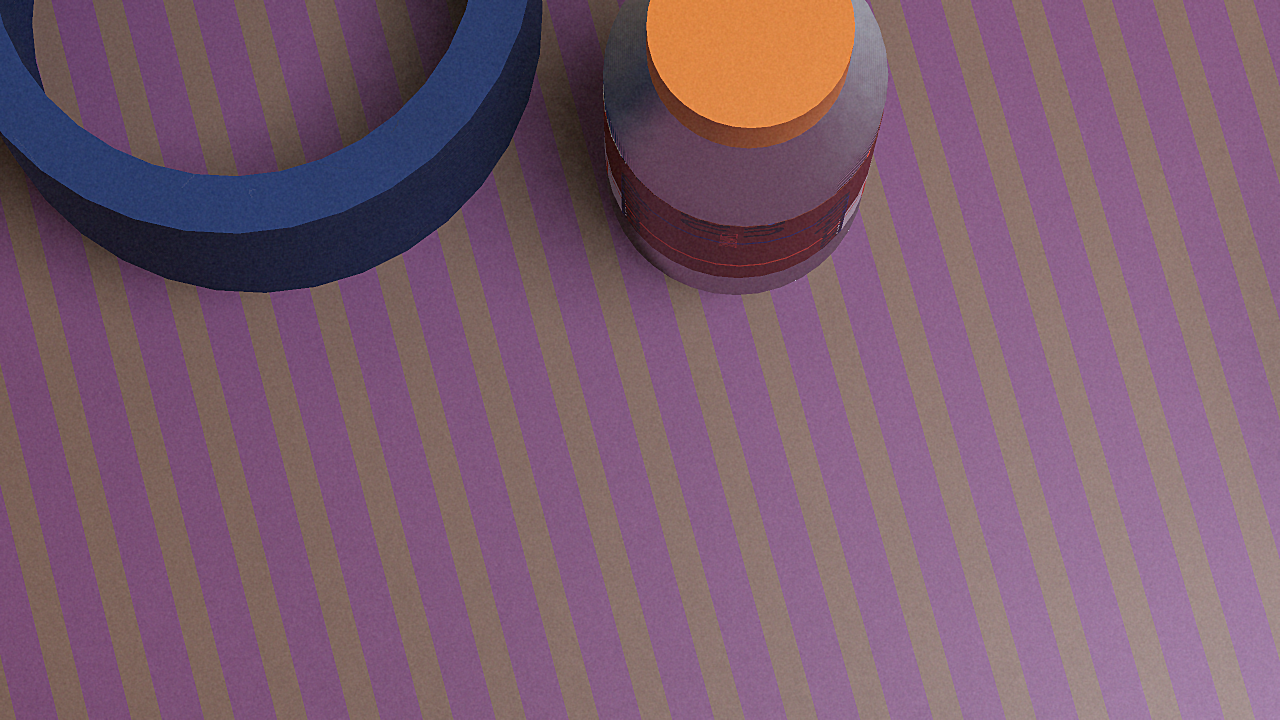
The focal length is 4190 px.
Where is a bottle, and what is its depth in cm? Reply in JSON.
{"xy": [740, 133], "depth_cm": 60.4}
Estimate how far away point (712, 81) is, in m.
0.601
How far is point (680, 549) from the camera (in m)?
0.683
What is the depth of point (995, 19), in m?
0.698
